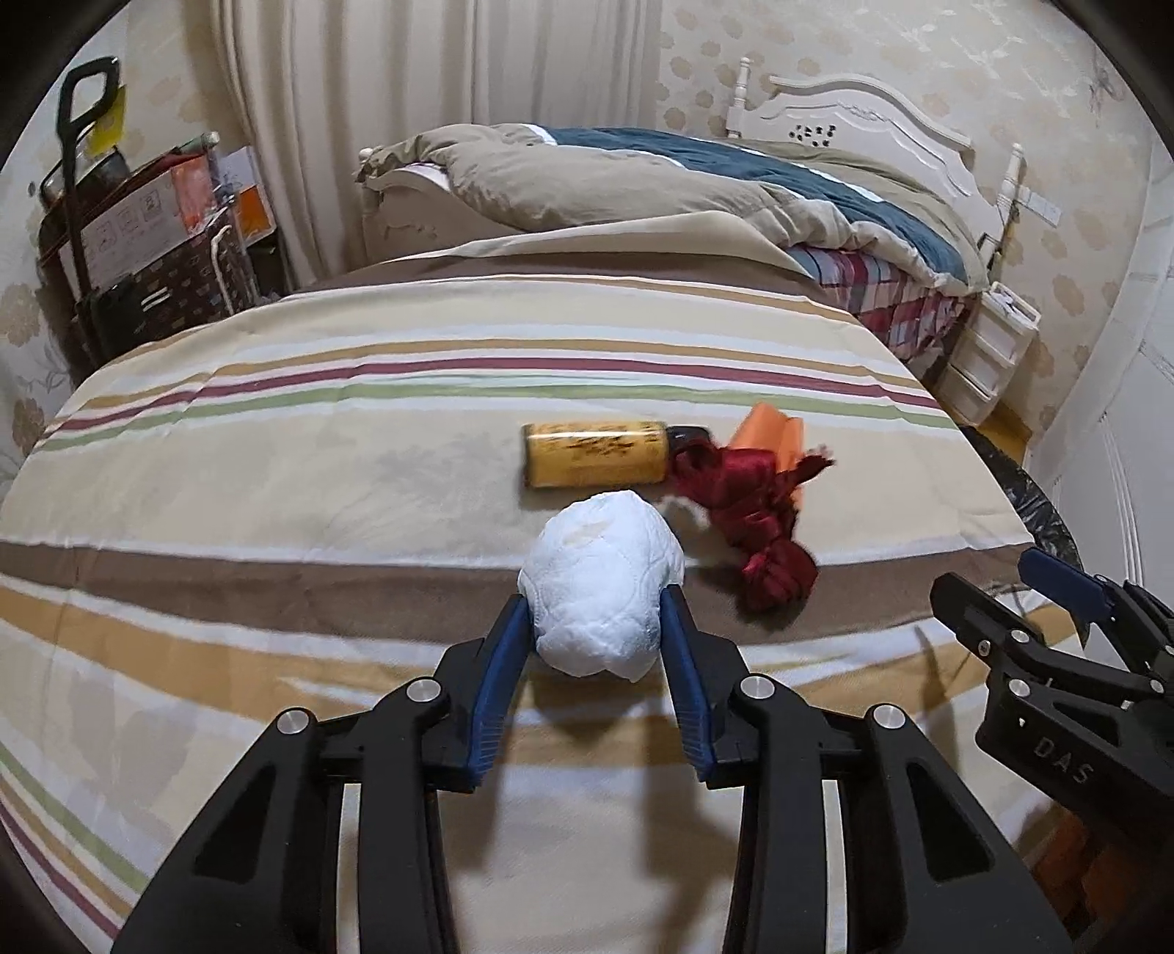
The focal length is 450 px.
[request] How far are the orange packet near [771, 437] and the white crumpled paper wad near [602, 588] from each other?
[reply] 0.102 meters.
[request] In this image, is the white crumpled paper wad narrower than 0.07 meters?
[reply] Yes.
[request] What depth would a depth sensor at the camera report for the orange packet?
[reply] 0.165 meters.
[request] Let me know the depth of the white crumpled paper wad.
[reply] 0.103 meters.
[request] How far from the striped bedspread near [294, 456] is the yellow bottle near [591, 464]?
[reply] 0.133 meters.
